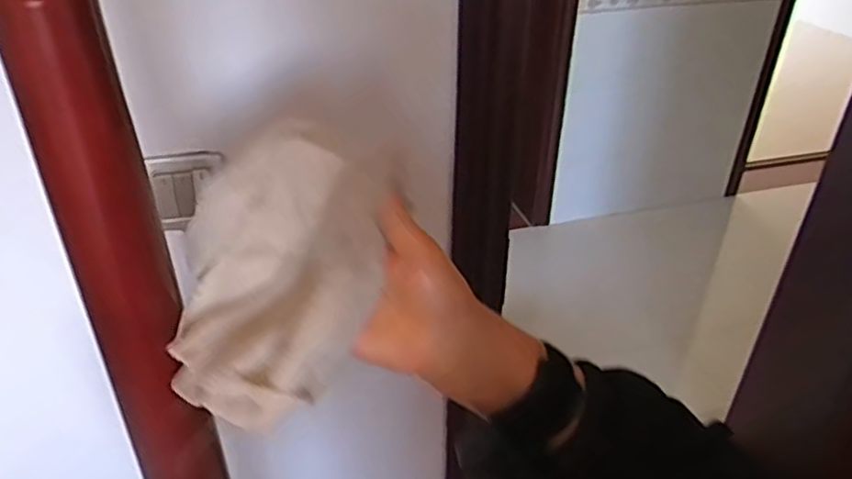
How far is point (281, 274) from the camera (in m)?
0.341
